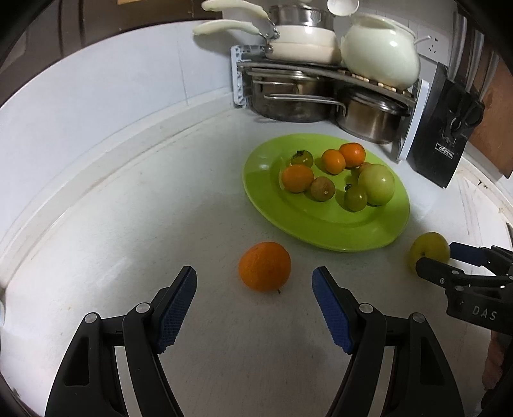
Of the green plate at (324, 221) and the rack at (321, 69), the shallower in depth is the green plate.
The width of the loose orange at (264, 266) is 40 mm.
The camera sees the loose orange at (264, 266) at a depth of 136 mm.
